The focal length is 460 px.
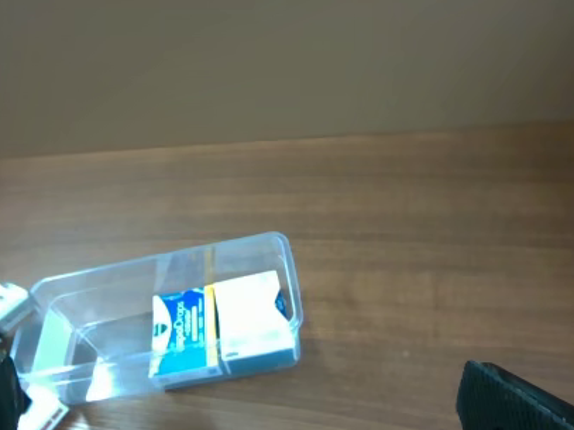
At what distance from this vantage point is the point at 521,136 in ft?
2.423

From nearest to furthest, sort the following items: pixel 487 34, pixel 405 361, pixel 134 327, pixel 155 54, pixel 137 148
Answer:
pixel 405 361 < pixel 134 327 < pixel 487 34 < pixel 155 54 < pixel 137 148

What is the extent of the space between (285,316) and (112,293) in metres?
0.220

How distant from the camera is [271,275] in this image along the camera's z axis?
52.2 cm

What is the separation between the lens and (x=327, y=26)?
0.659 meters

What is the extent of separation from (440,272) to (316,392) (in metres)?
0.217

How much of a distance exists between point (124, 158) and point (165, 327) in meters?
0.457

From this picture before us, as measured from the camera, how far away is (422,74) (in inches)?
27.75

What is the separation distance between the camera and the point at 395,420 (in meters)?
0.469

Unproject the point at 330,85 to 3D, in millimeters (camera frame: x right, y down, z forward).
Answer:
(68, -206, 732)

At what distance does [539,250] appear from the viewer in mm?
588

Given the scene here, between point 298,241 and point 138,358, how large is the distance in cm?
28.1

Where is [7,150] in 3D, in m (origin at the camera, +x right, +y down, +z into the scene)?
(-0.583, -0.135, 0.908)

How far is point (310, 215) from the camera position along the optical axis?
0.685 metres

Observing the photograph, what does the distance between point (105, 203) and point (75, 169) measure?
0.475ft

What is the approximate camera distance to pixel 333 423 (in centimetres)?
47.5

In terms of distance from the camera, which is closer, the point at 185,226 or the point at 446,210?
the point at 446,210

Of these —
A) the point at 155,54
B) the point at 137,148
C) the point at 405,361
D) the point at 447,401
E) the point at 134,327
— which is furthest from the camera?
the point at 137,148

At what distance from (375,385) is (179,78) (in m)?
0.549

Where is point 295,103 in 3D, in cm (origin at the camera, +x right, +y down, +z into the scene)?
(1.3, -18.5, 76.3)

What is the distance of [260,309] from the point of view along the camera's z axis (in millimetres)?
497

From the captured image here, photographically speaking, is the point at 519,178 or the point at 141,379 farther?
the point at 519,178

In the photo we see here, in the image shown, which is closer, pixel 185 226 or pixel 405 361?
pixel 405 361
